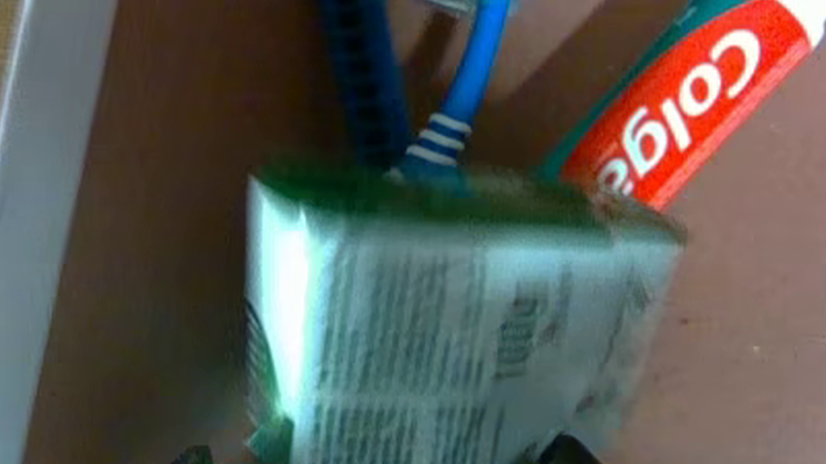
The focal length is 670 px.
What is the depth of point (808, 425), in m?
0.12
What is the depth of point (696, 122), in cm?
10.9
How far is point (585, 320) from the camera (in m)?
0.09
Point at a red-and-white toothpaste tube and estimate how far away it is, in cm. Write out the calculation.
Location: (744, 31)
Endpoints: (686, 10), (770, 89)
Span in pixels = √((770 − 686)² + (89 − 10)²) = 115 px
Actual span ≈ 1.9 cm
Depth = focal length × actual span ÷ span in pixels = 670 × 1.9 ÷ 115 = 11.1 cm
